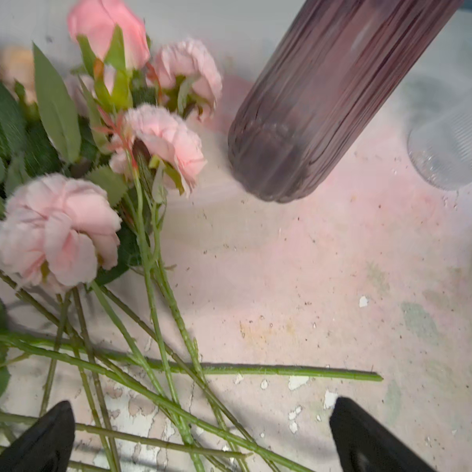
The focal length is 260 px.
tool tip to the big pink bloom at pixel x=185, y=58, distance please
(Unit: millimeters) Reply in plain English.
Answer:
roughly 242 mm
